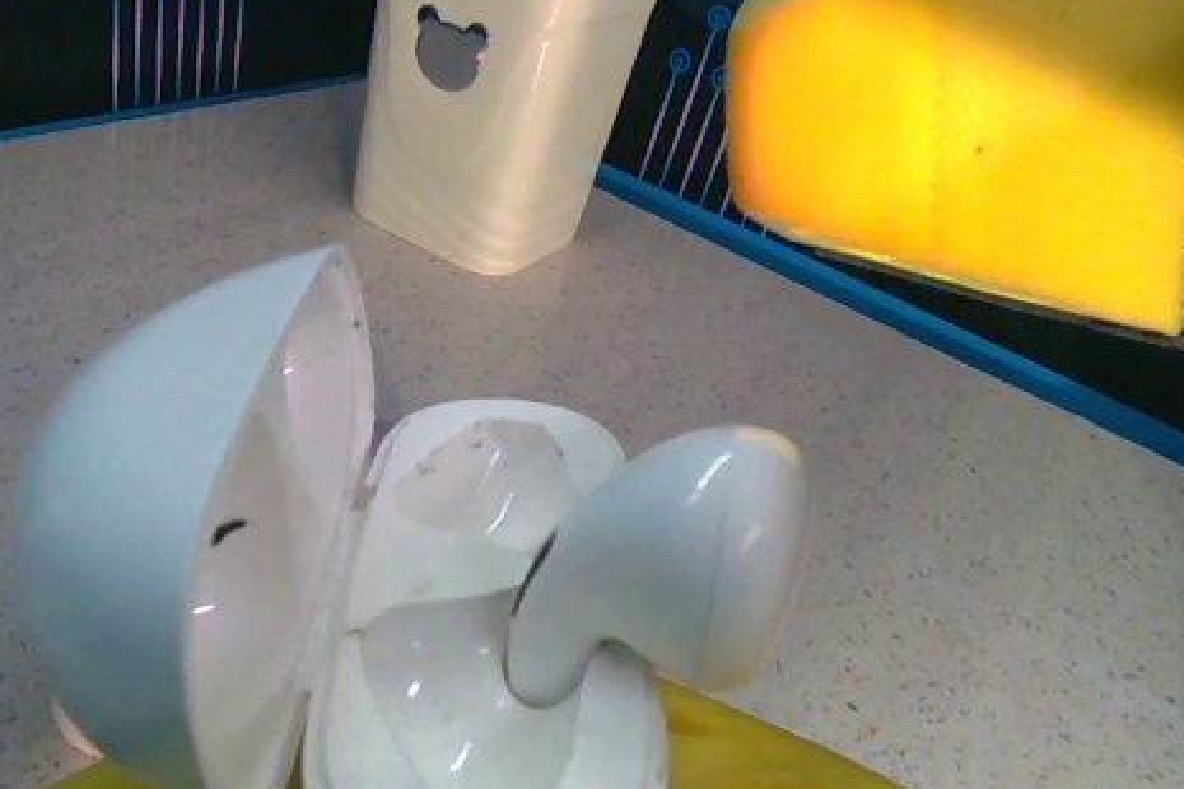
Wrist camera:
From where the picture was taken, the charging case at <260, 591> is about 6.0 centimetres away.
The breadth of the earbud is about 1.6 centimetres.
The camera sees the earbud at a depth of 5.2 centimetres.
